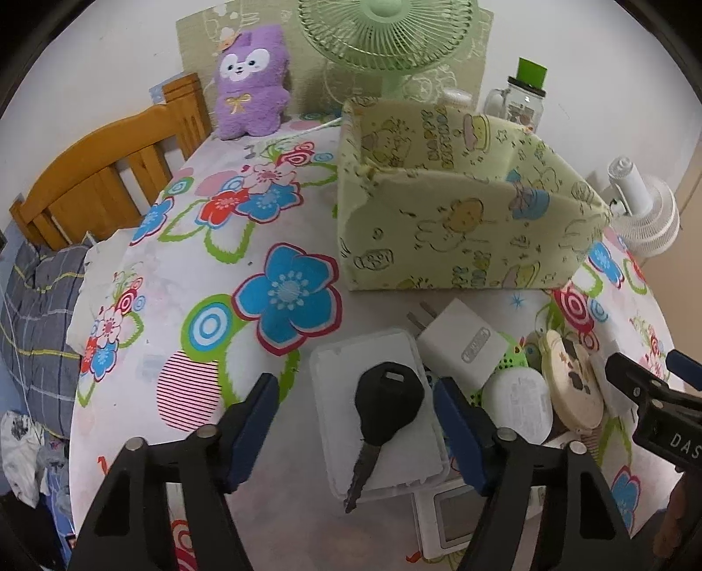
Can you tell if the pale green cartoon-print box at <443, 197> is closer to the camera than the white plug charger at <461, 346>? Yes.
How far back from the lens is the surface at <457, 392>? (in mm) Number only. 95
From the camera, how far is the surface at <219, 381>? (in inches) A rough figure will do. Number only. 6
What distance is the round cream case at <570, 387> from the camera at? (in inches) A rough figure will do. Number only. 5
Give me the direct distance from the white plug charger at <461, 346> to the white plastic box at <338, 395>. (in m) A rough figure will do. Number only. 0.07
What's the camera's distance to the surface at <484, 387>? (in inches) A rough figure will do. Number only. 6
